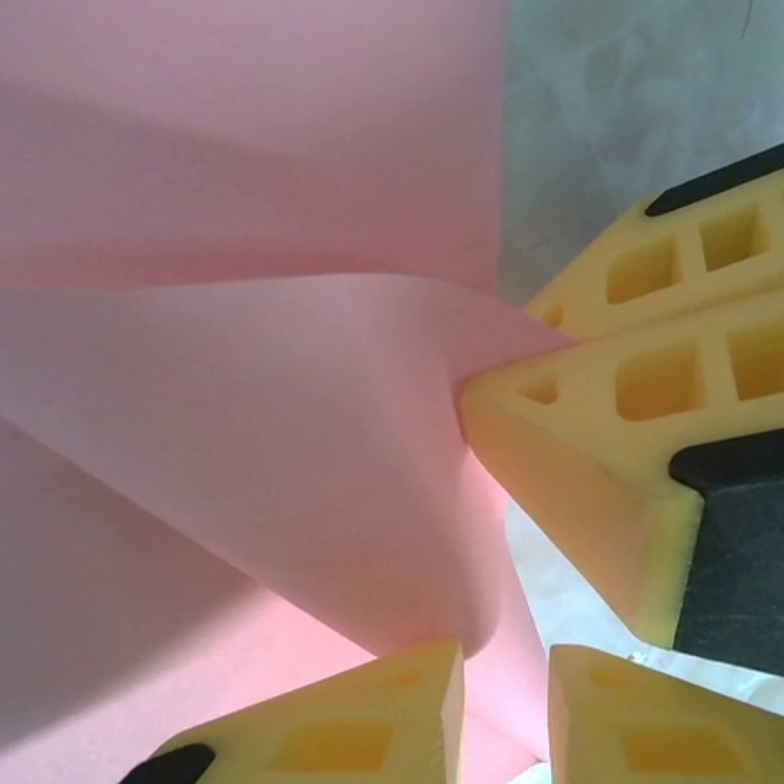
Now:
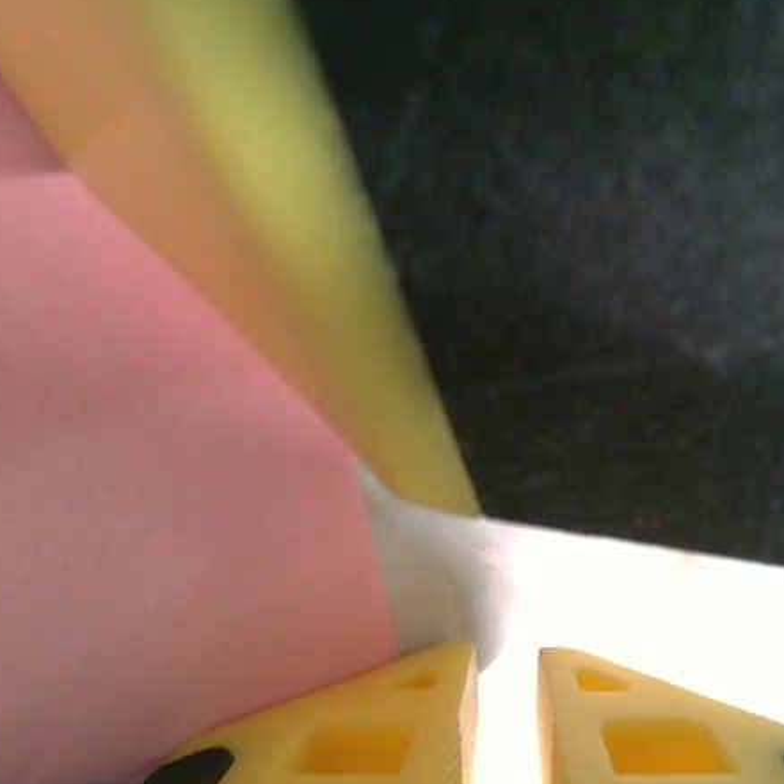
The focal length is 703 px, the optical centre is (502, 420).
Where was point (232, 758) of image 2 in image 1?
on the gripper
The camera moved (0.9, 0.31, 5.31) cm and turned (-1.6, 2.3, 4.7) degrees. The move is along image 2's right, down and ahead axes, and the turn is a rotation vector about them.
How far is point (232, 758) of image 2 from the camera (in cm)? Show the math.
Match in image 1: it moves with the camera, so can't triangulate
Estimated depth ≈ 6.2 cm
